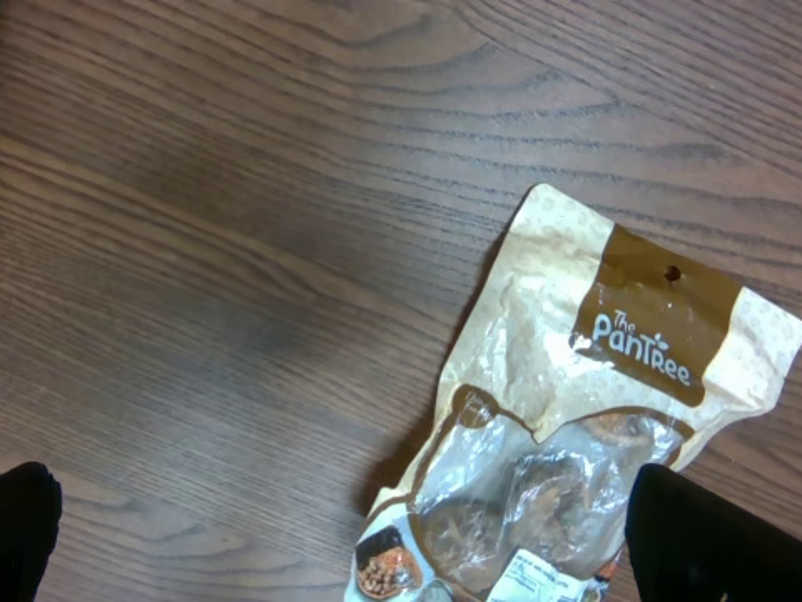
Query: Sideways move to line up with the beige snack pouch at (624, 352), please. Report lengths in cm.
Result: right by 13.0 centimeters
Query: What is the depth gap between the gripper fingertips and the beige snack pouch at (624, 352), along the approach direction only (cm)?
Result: 13.9 centimeters
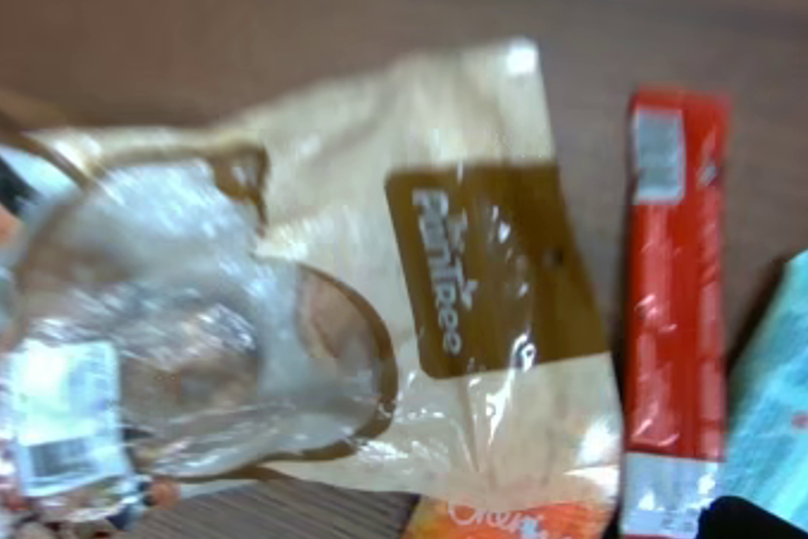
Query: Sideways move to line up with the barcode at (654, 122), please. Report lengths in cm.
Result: right by 11.1 centimeters
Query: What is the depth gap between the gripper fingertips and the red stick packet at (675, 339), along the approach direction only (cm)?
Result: 14.0 centimeters
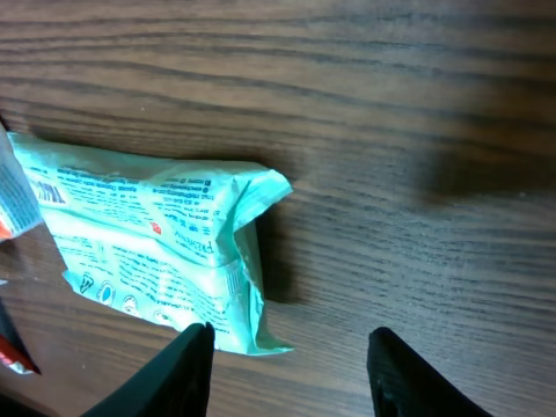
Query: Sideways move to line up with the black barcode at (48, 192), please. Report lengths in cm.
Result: left by 9.7 centimeters
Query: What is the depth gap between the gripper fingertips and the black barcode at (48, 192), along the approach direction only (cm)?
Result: 6.3 centimeters
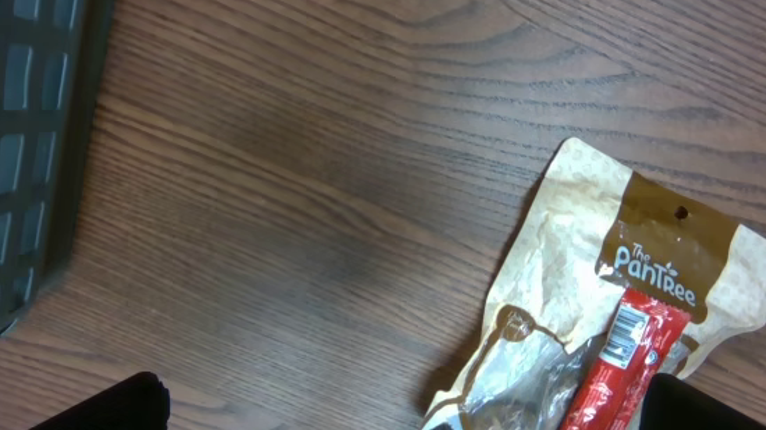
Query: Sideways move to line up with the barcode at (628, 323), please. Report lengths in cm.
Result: right by 12.8 centimeters
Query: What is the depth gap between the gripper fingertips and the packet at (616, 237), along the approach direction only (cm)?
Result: 15.3 centimeters
